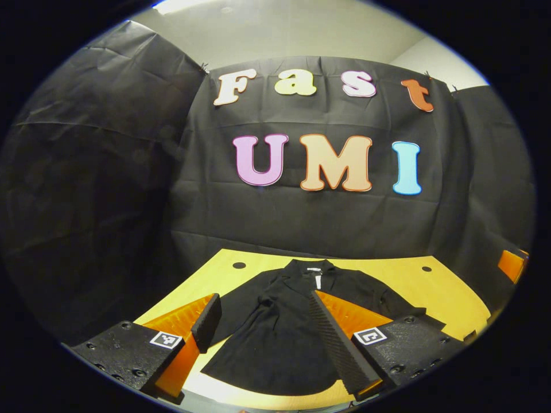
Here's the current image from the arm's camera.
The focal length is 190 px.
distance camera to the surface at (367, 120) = 709 mm.
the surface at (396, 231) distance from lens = 733 mm.
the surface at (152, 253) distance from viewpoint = 732 mm.
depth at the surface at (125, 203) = 547 mm.
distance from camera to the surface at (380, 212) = 757 mm.
